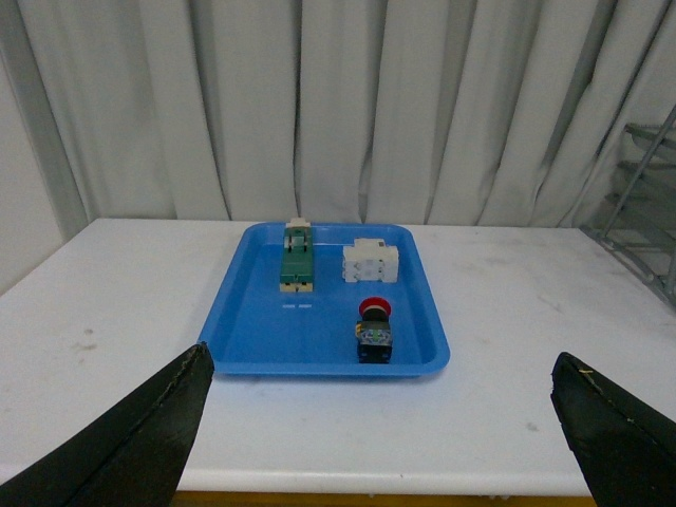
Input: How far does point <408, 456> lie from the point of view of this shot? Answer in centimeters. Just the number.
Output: 36.9
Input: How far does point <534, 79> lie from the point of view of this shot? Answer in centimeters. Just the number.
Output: 59.6
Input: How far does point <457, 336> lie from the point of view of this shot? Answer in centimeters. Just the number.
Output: 50.8
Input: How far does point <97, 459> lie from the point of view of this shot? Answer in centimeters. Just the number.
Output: 6.4
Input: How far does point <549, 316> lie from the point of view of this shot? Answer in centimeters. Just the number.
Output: 54.6
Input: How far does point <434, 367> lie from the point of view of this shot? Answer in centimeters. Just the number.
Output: 42.7
